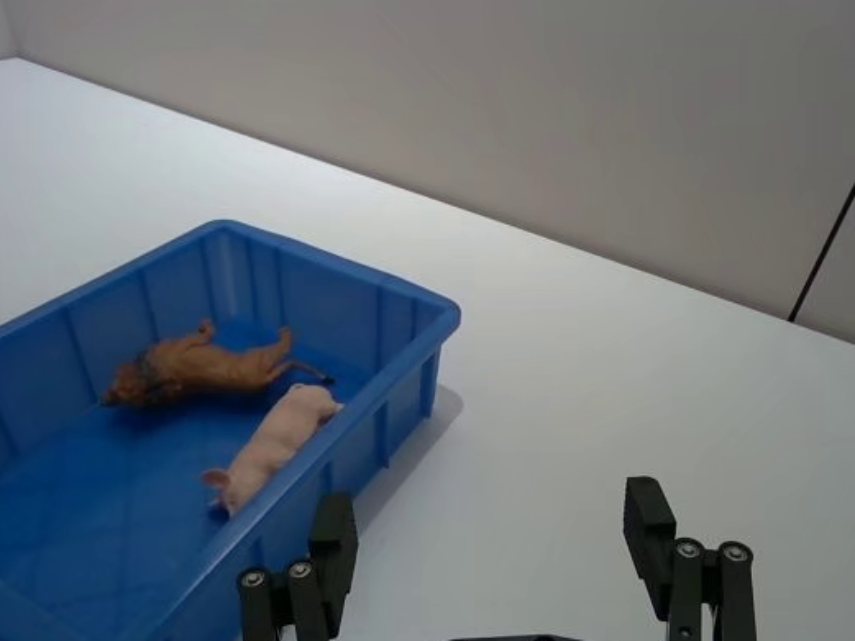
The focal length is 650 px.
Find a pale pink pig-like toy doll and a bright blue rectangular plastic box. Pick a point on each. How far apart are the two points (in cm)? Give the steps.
Pale pink pig-like toy doll: pixel (304, 407), depth ≈ 34.7 cm
Bright blue rectangular plastic box: pixel (92, 566), depth ≈ 29.1 cm
Difference across the image ≈ 10.6 cm
Depth difference = 34.7 - 29.1 = 5.6 cm
Straight-line distance = √(difference across the image² + depth difference²) = √(10.6² + 5.6²) = 12.0 cm
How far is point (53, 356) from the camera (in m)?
0.326
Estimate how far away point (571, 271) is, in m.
0.551
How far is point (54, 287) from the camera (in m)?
0.458
